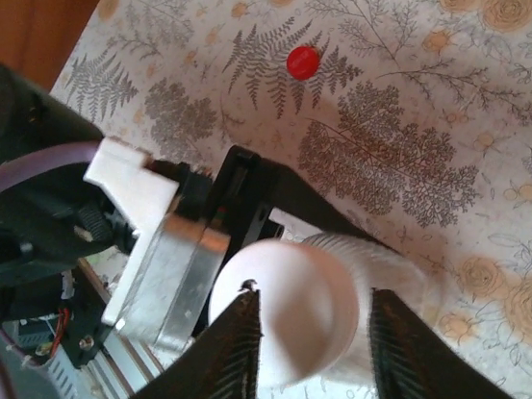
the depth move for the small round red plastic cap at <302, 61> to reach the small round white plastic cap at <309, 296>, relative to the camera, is closer
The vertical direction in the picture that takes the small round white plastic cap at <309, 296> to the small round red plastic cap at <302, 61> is up.
